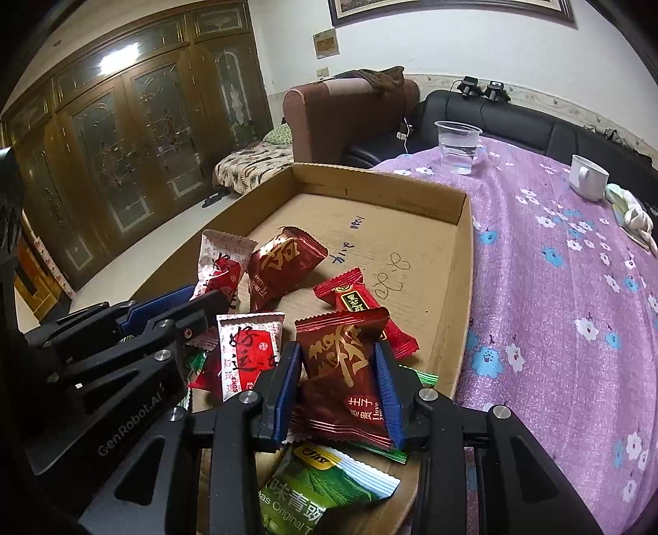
> Please estimate how far the point at <308, 424> lies from the point at <503, 217>. In cm, please. Answer in JSON.
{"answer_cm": 25.9}
> How much more remote from the camera is the point at <503, 217> than the point at <327, 384>? In cm, please. Answer in JSON.
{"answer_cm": 12.1}
> Assess if the point at <202, 175> is at a larger distance from the camera than the point at <340, 448>. Answer in JSON.
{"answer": true}
